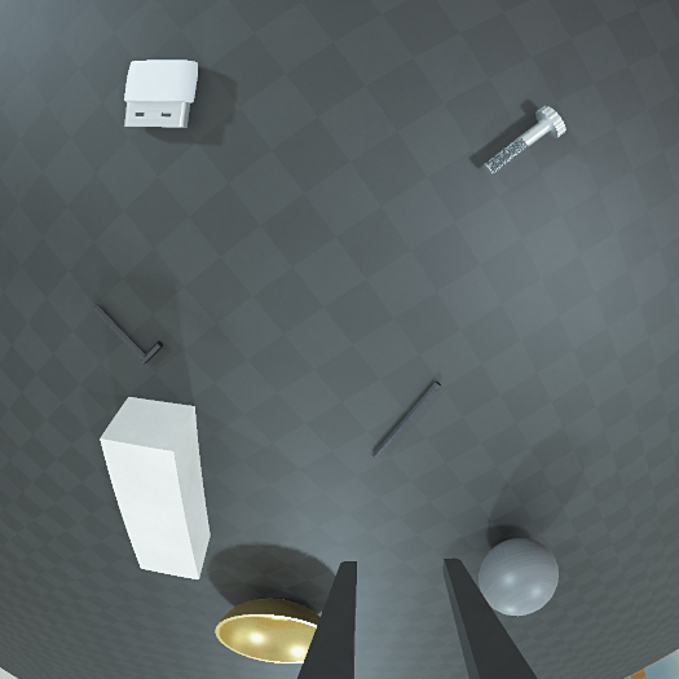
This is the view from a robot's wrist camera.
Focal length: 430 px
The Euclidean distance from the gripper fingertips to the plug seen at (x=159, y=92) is 18.7 centimetres.
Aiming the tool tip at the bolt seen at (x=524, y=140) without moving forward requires 5.6 centimetres right and 14.0 centimetres up.
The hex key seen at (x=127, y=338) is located 16.8 centimetres from the end effector's fingertips.
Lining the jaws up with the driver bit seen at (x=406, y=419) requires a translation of 1.1 centimetres right and 0.9 centimetres up.
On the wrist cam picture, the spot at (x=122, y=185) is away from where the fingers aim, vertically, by 12.6 centimetres up.
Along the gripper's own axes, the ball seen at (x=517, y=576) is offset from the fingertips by 8.6 centimetres right, 9.9 centimetres down and 11.5 centimetres forward.
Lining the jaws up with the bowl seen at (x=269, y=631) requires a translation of 9.6 centimetres left and 21.3 centimetres down.
